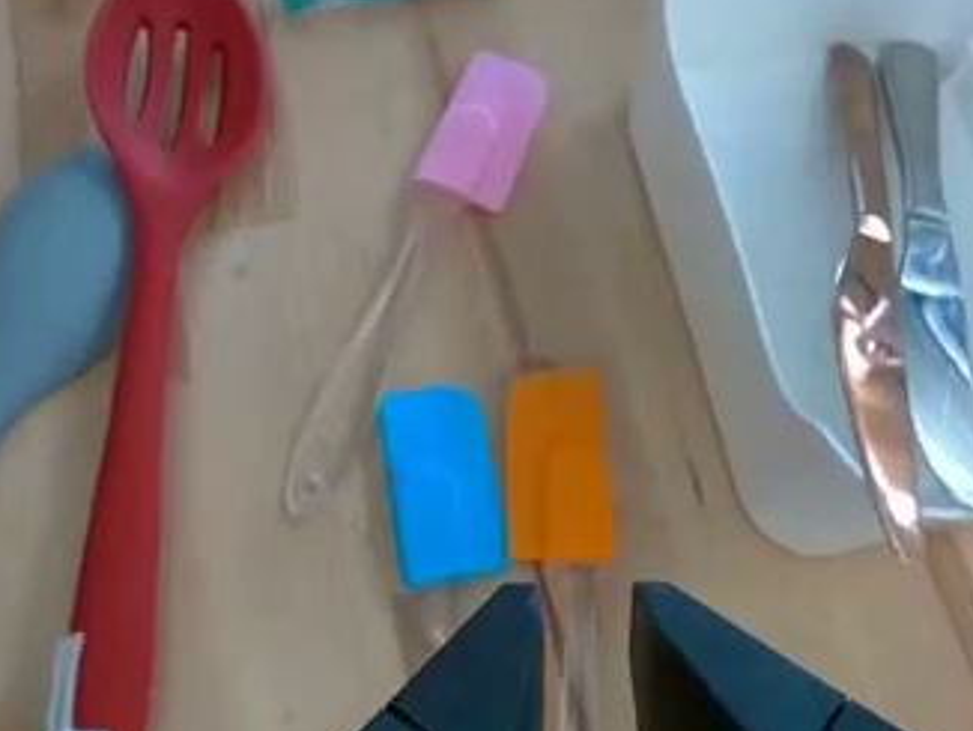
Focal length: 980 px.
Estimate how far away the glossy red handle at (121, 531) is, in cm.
25.2
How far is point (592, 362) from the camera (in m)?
0.313
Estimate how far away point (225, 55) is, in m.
0.325
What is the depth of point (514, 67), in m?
0.339
